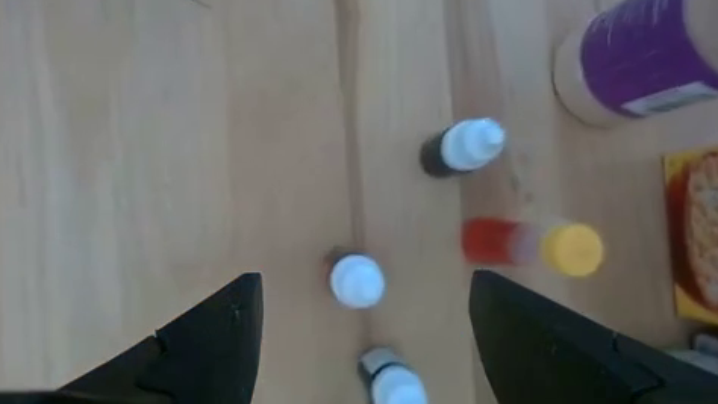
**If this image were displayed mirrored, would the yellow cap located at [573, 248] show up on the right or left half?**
left

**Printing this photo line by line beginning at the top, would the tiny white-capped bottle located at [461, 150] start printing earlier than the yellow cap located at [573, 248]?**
yes

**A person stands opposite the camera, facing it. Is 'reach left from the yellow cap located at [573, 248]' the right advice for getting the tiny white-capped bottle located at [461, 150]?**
no

